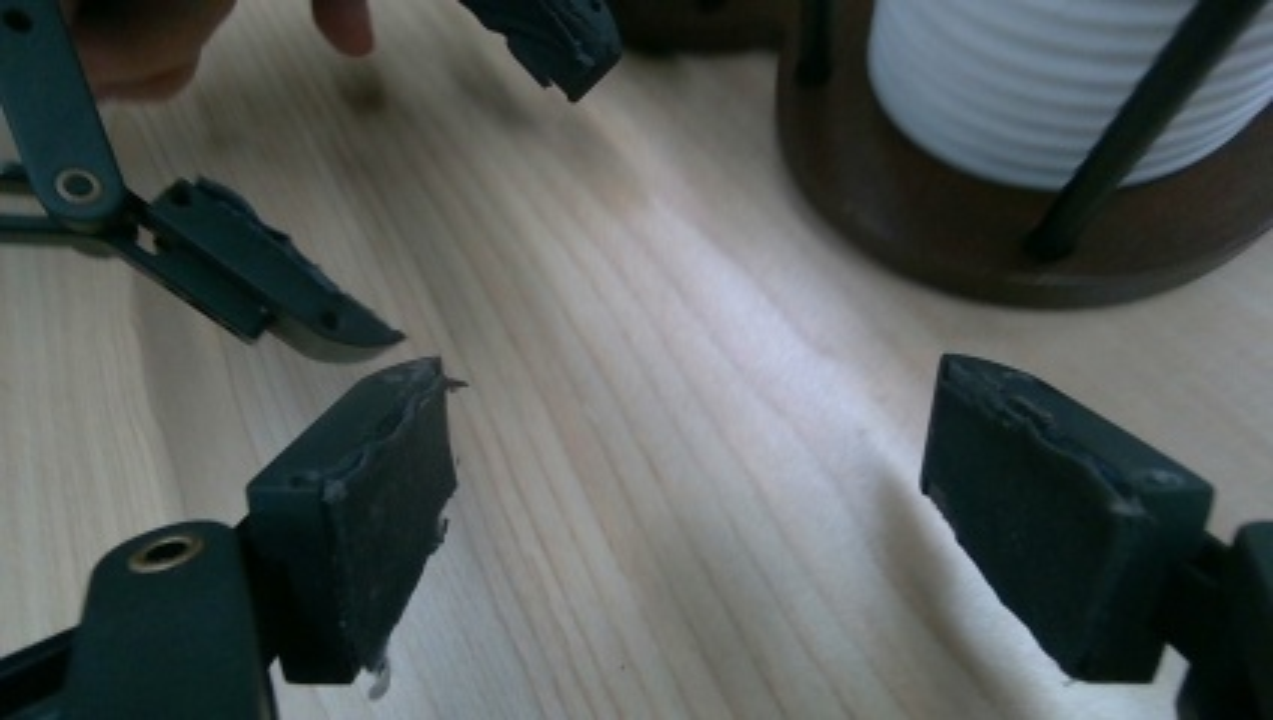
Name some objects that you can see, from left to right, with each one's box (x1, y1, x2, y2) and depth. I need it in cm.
- dark wooden stand: [612, 0, 1273, 306], 12.9 cm
- white ribbed cup: [868, 0, 1273, 189], 11.4 cm

